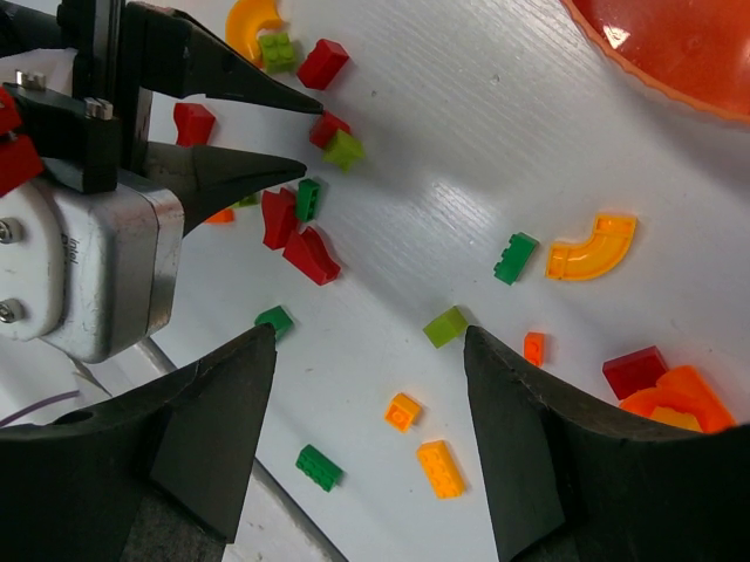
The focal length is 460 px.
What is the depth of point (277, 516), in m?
0.363
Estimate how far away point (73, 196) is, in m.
0.092
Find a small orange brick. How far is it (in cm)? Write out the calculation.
Pixel: (402, 412)
Endpoints: (392, 425), (410, 399)
Size in the image = √((410 − 392)² + (425 − 399)²) = 32 px
True size ≈ 1.9 cm
Depth = focal length × true size ÷ size in the image = 460 × 1.9 ÷ 32 = 27.3 cm
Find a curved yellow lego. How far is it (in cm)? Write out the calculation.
Pixel: (574, 262)
Endpoints: (550, 277), (637, 221)
Size in the image = √((637 − 550)² + (277 − 221)²) = 103 px
True size ≈ 4.2 cm
Depth = focal length × true size ÷ size in the image = 460 × 4.2 ÷ 103 = 18.8 cm
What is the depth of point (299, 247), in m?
0.268
